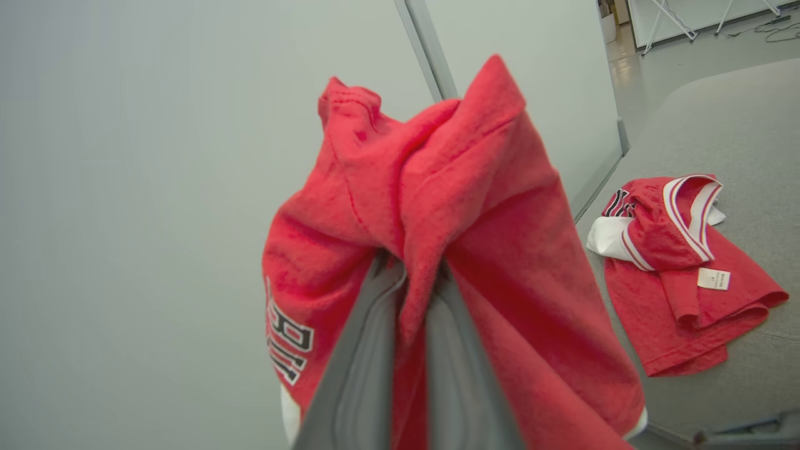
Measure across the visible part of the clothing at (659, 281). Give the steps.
Physical span ≈ 17.2 cm
Opposite edges: (615, 308), (728, 240)
Span in the image = sqrt((728 - 615)^2 + (308 - 240)^2) = 132 px
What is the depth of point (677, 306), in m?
0.36
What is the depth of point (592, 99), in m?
1.16
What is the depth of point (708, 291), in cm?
36.1
